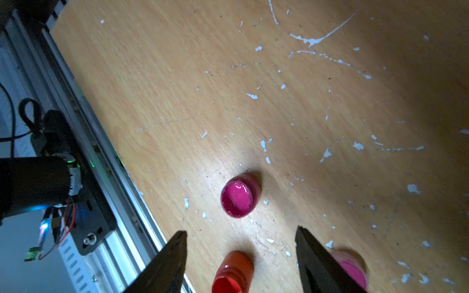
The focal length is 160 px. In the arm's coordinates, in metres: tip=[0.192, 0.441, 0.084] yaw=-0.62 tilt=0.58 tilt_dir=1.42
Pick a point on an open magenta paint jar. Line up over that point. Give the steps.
Open magenta paint jar: at (237, 196)
Going straight down, the gripper lands at: (253, 211)
Gap right in the image ≈ -0.014 m
Gap up in the image ≈ 0.011 m
Image right, in the arm's axes = (cos(yaw), sin(yaw)) = (cos(-0.62), sin(-0.62)) = (0.814, -0.581)
Image up, in the arm's axes = (-sin(yaw), cos(yaw)) = (0.581, 0.814)
Move = gap right · image right + gap up · image up = -0.014 · (0.814, -0.581) + 0.011 · (0.581, 0.814) = (-0.005, 0.017) m
Target = tip + move = (0.192, 0.441) + (-0.005, 0.017) = (0.187, 0.458) m
Distance to move = √((-0.005)² + 0.017²) = 0.018 m
Lined up before the move (within 0.02 m)? 0.018 < 0.02, so yes
